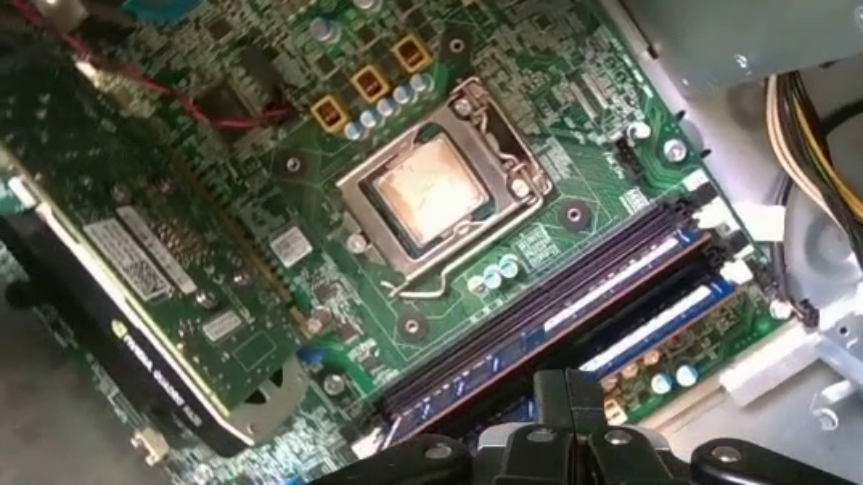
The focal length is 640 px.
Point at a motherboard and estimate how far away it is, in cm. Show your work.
Position in the image: (359, 166)
Endpoints: (101, 390), (620, 42)
Size in the image = √((620 - 101)² + (390 - 42)²) = 625 px
Actual size ≈ 24.2 cm
Depth = focal length · actual size / size in the image = 640 · 24.2 / 625 = 24.8 cm
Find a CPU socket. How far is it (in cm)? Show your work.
Position in the image: (437, 195)
Endpoints: (376, 247), (518, 134)
Size in the image = √((518 - 376)² + (247 - 134)²) = 181 px
Actual size ≈ 6.7 cm
Depth = focal length · actual size / size in the image = 640 · 6.7 / 181 = 23.7 cm
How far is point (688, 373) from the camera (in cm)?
23.4
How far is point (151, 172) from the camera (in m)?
0.21
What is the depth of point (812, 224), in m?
0.24
